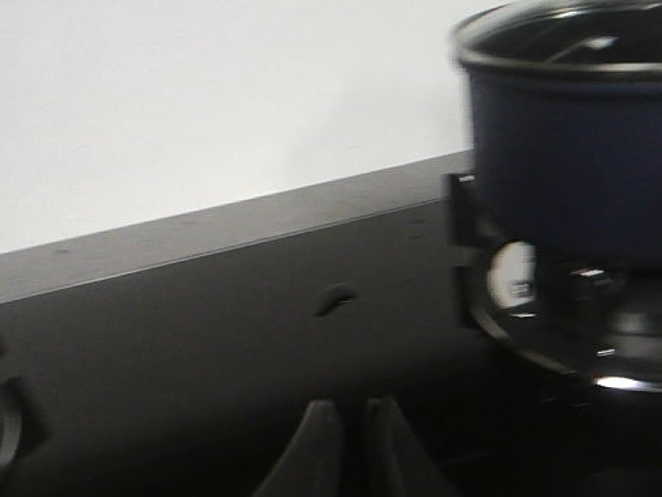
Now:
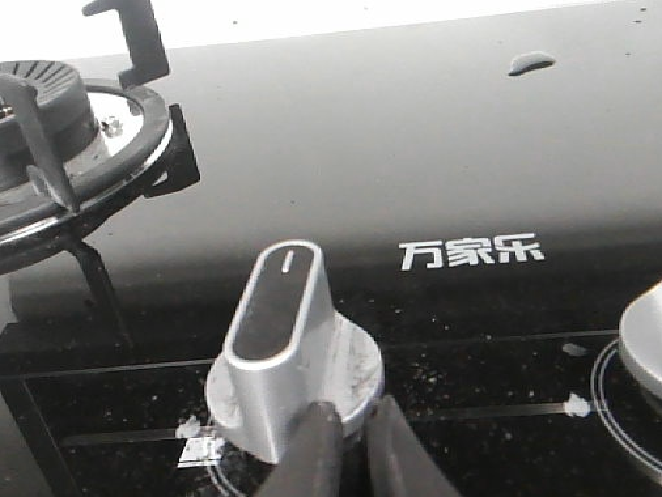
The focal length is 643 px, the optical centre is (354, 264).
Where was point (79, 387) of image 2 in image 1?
out of view
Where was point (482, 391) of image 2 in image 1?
out of view
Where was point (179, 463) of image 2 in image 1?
out of view
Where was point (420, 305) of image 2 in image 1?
out of view
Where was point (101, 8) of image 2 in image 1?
out of view
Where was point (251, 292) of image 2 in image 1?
out of view
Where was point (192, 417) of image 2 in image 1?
out of view
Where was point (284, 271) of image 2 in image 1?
out of view
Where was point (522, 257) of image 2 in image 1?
out of view
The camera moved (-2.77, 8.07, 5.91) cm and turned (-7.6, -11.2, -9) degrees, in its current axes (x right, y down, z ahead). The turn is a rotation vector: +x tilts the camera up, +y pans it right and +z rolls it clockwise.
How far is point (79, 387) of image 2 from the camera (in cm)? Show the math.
Same point in image 1: out of view, so can't triangulate
Depth by eye ≈ 18.9 cm
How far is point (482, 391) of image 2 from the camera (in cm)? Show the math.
Same point in image 1: out of view, so can't triangulate
Depth by eye ≈ 16.9 cm
